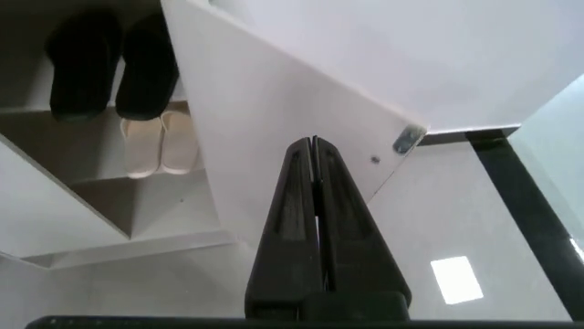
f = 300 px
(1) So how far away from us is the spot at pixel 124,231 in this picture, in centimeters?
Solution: 81.4 centimeters.
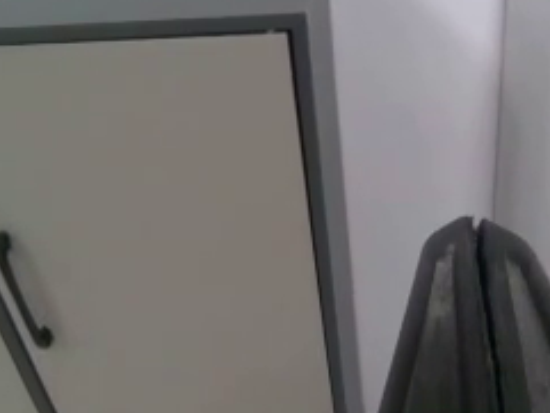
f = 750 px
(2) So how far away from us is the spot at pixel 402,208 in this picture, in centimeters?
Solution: 84.9 centimeters.
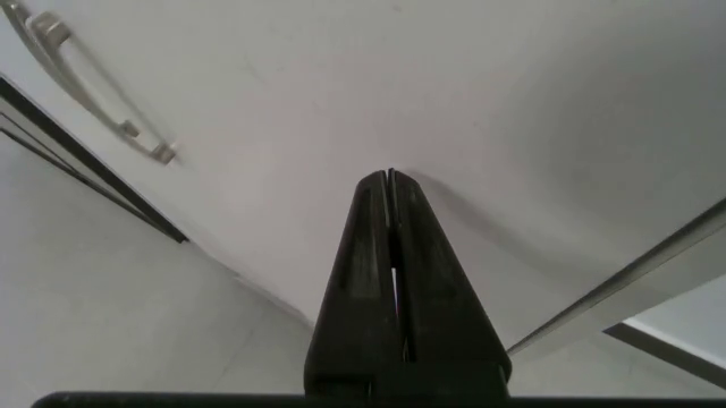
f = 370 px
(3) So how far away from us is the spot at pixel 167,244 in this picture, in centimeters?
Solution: 96.2 centimeters.
